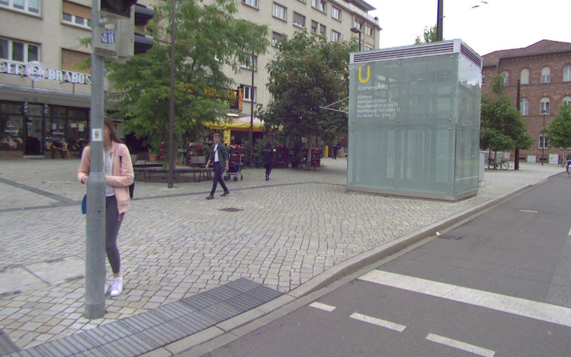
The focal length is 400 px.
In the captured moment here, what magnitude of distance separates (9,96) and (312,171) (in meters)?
16.9

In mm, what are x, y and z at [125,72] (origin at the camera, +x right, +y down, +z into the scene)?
(-6175, -3927, 14906)

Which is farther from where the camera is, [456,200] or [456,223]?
[456,200]

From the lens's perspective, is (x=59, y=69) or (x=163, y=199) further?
(x=59, y=69)

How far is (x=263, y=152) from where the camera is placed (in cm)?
1632

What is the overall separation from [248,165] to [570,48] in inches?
2387

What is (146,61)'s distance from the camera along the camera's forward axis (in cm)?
1389

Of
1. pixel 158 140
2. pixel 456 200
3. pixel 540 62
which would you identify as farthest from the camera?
pixel 540 62

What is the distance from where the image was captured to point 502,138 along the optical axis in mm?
32376

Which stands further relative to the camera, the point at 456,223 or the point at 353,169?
the point at 353,169

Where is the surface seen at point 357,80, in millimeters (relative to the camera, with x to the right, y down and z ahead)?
(2313, -3033, 12734)

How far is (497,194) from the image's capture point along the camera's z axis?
13405mm

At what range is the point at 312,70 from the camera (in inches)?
818

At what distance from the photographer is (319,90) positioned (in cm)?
2013

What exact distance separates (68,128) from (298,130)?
1745 cm

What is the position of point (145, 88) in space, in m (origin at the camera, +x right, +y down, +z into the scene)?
(-5.22, -3.23, 14.44)

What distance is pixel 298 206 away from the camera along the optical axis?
33.2ft

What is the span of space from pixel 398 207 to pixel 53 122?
84.8 feet

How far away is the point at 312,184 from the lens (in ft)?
50.0

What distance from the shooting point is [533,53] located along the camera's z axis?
62.2 meters

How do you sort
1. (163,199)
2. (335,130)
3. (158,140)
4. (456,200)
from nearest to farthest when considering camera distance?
(163,199) < (456,200) < (158,140) < (335,130)

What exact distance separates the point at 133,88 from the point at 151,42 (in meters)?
10.8

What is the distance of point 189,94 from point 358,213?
24.2 ft
